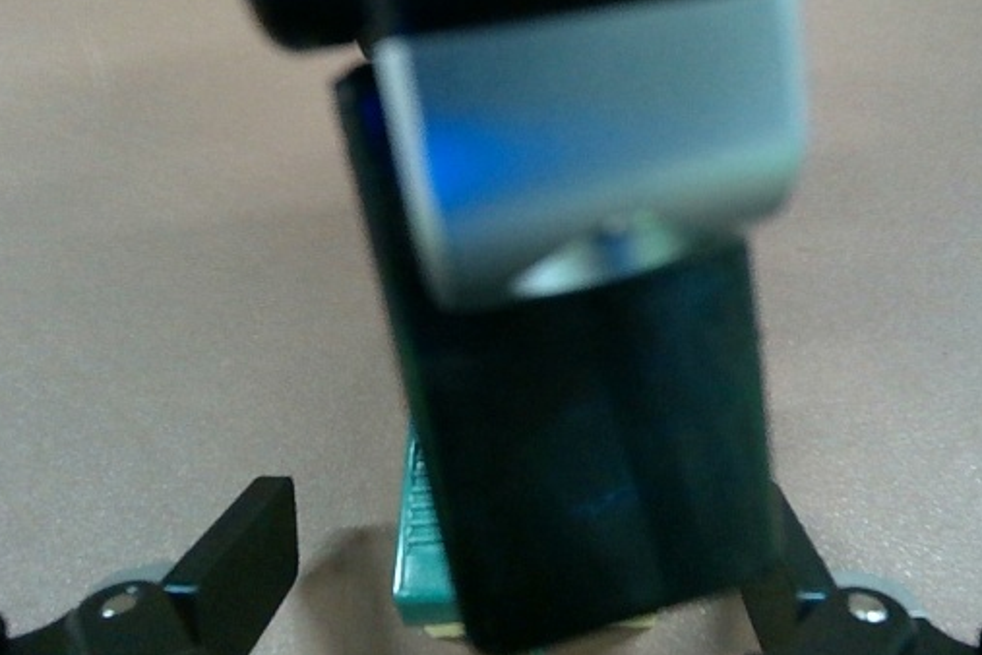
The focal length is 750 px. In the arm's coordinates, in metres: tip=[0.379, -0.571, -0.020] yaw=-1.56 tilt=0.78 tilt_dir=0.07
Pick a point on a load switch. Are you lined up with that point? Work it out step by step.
Load switch: pixel (419, 572)
Spot straight below the gripper: (516, 522)
Offset right in the picture: about -0.009 m
Offset up in the picture: about -0.021 m
Picture right, in the arm's axes = (cos(yaw), sin(yaw)) = (cos(-1.56), sin(-1.56)) = (0.011, -1.000)
Picture up, in the arm's axes = (-sin(yaw), cos(yaw)) = (1.000, 0.011)
Move = offset right * picture right + offset up * picture up = -0.009 * (0.011, -1.000) + (-0.021) * (1.000, 0.011) = (-0.021, 0.009) m
New position = tip + move = (0.379, -0.571) + (-0.021, 0.009) = (0.358, -0.562) m
Length of the move = sqrt((-0.021)^2 + 0.009^2) = 0.023 m
Lined up (within 0.02 m)? 0.023 >= 0.02, so no
